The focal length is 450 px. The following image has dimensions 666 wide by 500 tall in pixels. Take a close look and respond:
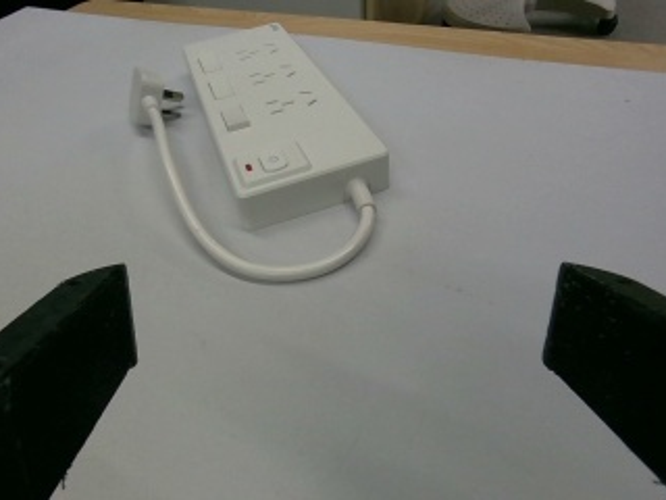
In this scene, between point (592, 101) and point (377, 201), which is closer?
point (377, 201)

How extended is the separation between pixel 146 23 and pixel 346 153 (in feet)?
1.22

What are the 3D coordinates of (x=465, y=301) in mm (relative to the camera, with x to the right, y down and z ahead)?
(58, 23, 207)

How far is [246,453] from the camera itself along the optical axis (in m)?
0.17

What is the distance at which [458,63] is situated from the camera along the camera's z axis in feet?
1.18

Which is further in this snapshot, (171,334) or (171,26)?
(171,26)

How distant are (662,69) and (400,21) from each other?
58.12 inches

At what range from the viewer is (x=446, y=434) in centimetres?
16.7

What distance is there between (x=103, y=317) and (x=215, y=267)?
0.15 meters

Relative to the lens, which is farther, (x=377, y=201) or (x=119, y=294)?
(x=377, y=201)

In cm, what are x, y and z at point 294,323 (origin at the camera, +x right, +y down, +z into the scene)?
(-1.8, 3.3, 20.3)

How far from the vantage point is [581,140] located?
283 mm

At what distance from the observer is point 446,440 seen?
0.17m

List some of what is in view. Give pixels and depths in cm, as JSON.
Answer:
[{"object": "plug", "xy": [140, 96], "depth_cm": 30.5}, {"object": "strip", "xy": [284, 115], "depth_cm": 27.8}]

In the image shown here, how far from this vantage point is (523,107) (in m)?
0.31

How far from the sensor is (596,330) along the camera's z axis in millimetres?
85

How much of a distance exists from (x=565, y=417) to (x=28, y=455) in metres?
0.17

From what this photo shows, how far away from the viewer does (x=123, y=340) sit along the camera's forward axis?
0.08 m
